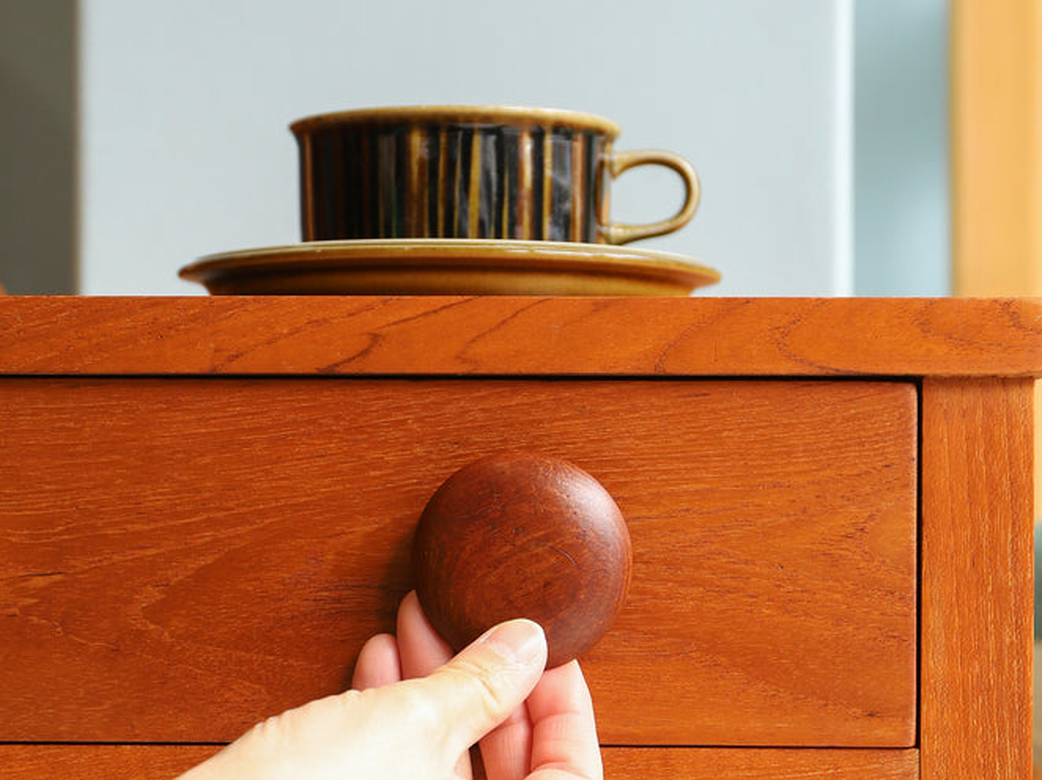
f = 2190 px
<question>What is the distance between the camera and the ceramic coffee cup @ <472, 178> (centimetres)?</question>
<answer>Approx. 66.6 centimetres.</answer>
<question>How much length does the ceramic coffee cup @ <472, 178> have (centimetres)?</question>
<answer>Approx. 12.2 centimetres.</answer>
<question>For the log: distance between the ceramic saucer @ <447, 272> and the ceramic coffee cup @ <472, 178> (centimetres)?</question>
<answer>Approx. 4.7 centimetres.</answer>
<question>Let me know the depth of the ceramic saucer @ <447, 272>. Answer in centimetres.</question>
<answer>Approx. 63.3 centimetres.</answer>
